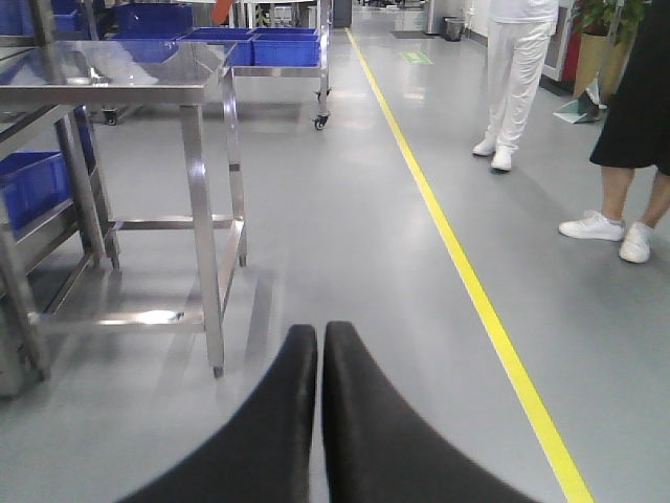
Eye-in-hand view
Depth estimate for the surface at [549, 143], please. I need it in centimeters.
About 323.6 cm

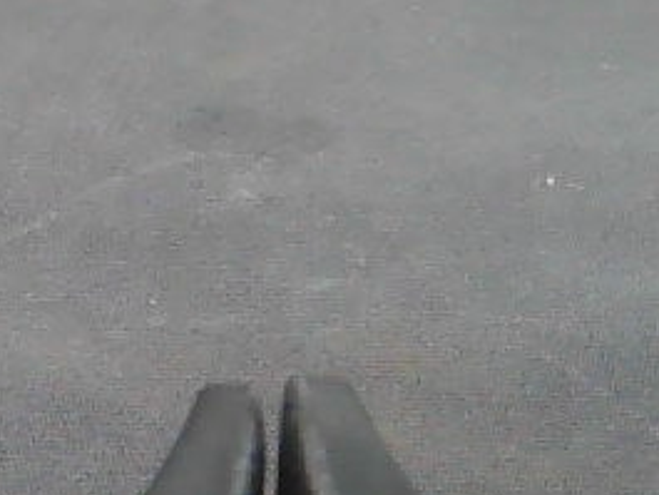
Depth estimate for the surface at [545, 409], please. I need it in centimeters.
About 37.5 cm

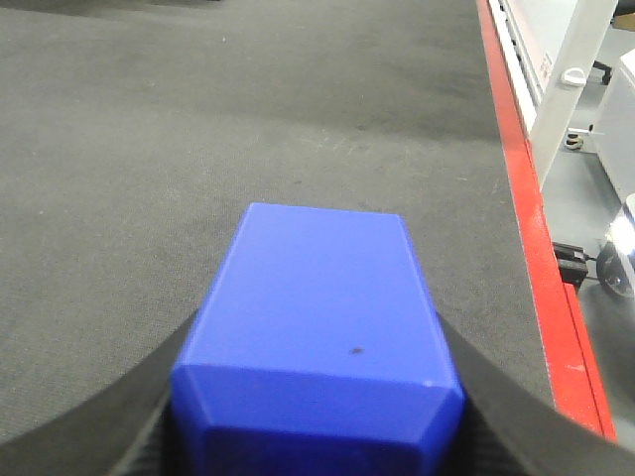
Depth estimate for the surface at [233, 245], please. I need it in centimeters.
About 11.9 cm

